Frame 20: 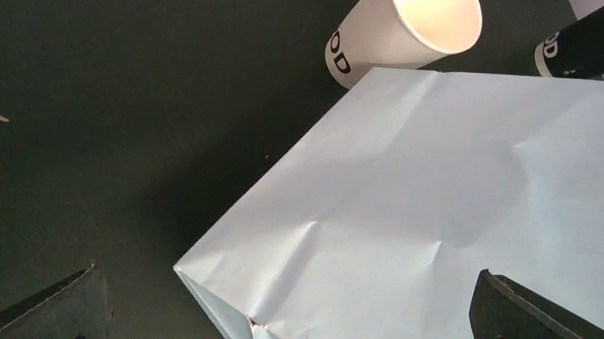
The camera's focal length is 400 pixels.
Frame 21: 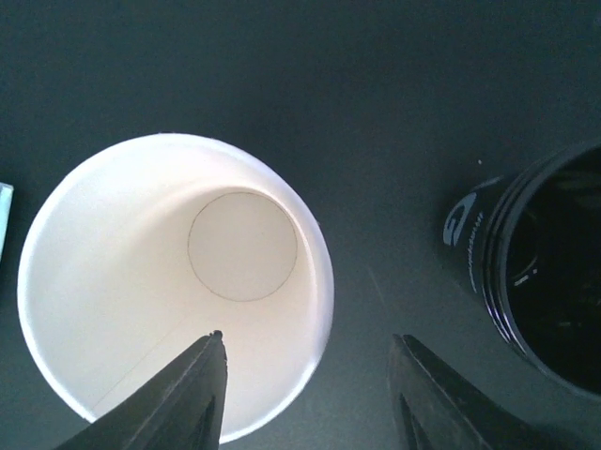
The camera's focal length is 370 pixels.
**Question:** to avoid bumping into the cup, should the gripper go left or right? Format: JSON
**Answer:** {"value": "right"}

